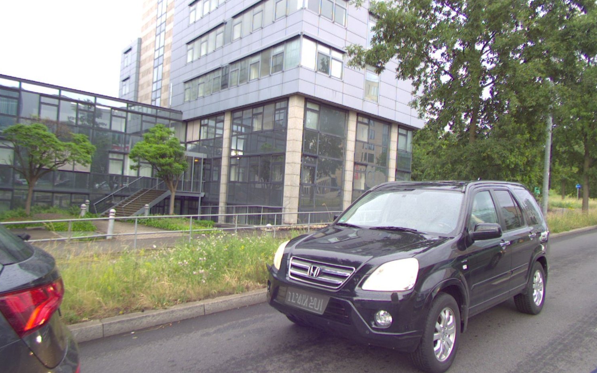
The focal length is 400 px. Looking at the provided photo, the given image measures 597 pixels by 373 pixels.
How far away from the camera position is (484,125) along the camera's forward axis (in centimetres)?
1388

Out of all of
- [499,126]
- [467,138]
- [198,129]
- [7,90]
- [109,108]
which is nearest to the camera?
[499,126]

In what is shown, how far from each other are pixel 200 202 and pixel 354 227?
1130 inches

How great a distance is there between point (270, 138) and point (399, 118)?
10590 millimetres

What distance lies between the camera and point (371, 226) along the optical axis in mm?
4464

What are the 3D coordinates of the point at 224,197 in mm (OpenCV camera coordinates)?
(-5630, 770, 29564)

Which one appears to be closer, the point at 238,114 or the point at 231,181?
the point at 231,181

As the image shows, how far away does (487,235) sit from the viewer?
4032mm

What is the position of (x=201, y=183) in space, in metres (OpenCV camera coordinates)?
(-7.89, -0.26, 31.61)

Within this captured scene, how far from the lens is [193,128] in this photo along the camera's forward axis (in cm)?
3408

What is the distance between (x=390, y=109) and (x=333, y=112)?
17.6ft

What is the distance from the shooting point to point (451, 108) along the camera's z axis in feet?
44.0

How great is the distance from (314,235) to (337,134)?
23107 millimetres

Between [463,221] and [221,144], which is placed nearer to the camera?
[463,221]

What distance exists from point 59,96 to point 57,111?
618 cm

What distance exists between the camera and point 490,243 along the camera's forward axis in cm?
419

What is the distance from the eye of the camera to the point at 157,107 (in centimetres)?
3336

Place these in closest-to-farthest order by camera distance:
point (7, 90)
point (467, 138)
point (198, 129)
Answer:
point (467, 138) < point (7, 90) < point (198, 129)

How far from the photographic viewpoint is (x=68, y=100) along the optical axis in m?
28.5

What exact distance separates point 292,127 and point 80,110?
17.0m

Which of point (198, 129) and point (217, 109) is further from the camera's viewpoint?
point (198, 129)

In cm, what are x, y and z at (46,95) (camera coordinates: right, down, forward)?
(-1822, -637, 2754)

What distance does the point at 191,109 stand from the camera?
3360 centimetres
